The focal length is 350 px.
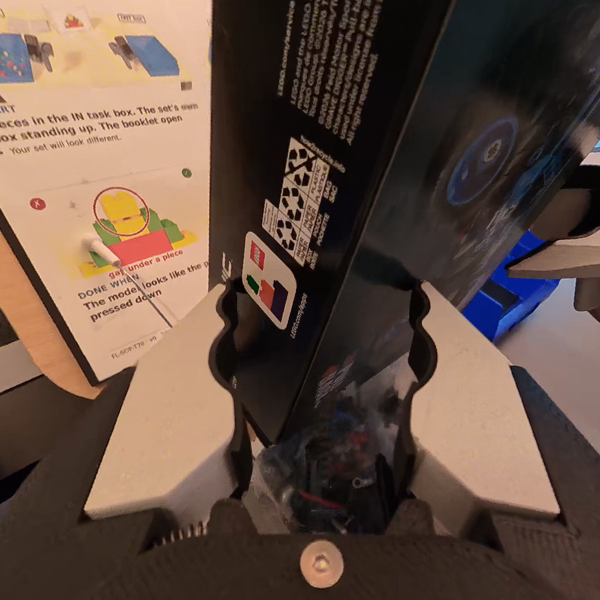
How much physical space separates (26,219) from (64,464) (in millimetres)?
187

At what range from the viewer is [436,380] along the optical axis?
3.22 inches

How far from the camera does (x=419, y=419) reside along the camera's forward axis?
0.236ft

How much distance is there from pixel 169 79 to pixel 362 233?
0.760 ft

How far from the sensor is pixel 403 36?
0.07 meters

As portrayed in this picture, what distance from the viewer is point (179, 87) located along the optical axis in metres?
0.26

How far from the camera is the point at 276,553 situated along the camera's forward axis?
49mm

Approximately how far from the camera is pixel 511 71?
87mm

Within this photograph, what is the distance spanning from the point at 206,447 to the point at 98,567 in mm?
23

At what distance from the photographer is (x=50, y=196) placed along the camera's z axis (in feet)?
0.70

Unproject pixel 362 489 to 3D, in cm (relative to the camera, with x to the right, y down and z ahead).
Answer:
(4.0, 11.7, 20.8)

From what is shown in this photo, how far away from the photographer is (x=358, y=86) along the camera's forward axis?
0.253ft

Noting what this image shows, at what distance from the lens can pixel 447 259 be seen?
5.82 inches

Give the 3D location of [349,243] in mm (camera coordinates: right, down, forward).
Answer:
(14, -14, 93)

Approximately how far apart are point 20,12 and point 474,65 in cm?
25.8

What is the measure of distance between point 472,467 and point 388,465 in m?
0.17

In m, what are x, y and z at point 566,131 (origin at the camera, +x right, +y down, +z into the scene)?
(0.111, -0.069, 0.142)

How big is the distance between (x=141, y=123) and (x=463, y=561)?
0.27 m
